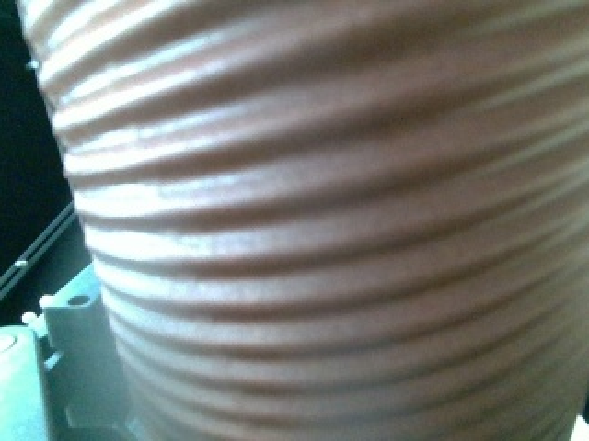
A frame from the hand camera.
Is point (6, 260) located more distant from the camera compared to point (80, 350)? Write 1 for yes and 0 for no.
1
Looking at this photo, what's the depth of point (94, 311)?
Relative to the camera, point (94, 311) sits at a depth of 6.5 cm.
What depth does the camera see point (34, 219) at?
The estimated depth of point (34, 219) from the camera is 100.8 cm.
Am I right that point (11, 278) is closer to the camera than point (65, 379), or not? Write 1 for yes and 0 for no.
0
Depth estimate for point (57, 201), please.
The estimated depth of point (57, 201) from the camera is 106.4 cm.
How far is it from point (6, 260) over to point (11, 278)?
Going straight from point (6, 260) to point (11, 278) covers 4.7 cm.
